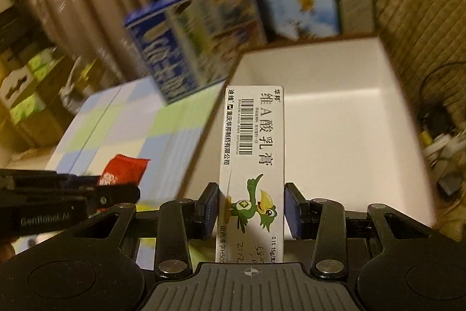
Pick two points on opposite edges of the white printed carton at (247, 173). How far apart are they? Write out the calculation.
Actual size ≈ 3.3 cm
Opposite edges: (220, 173), (283, 175)
Size in the image = √((283 - 220)² + (175 - 173)²) = 63 px
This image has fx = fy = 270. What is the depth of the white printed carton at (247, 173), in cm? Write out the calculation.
Depth = focal length · actual size / size in the image = 270 · 3.3 / 63 = 14.1 cm
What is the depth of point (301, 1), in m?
0.471
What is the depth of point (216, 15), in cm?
53.7
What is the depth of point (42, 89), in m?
1.071
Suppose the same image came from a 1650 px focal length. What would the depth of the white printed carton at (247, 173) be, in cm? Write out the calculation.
Depth = focal length · actual size / size in the image = 1650 · 3.3 / 63 = 86.4 cm
